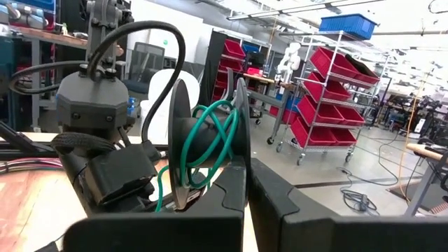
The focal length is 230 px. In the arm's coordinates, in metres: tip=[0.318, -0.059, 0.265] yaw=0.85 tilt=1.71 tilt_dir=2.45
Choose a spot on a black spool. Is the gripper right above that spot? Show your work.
Black spool: pixel (209, 140)
Going straight down, the gripper lands at: (247, 165)
Error right in the image: about -0.020 m
Error up in the image: about 0.008 m
Image right, in the arm's axes = (cos(yaw), sin(yaw)) = (cos(0.85), sin(0.85)) = (0.660, 0.751)
Image up, in the arm's axes = (-sin(yaw), cos(yaw)) = (-0.751, 0.660)
Move = error right * image right + error up * image up = -0.020 * (0.660, 0.751) + 0.008 * (-0.751, 0.660) = (-0.019, -0.010) m
Target = tip + move = (0.318, -0.059) + (-0.019, -0.010) = (0.299, -0.069) m
Distance to move = sqrt((-0.019)^2 + (-0.010)^2) = 0.021 m
Lined up (within 0.02 m)? 0.021 >= 0.02, so no
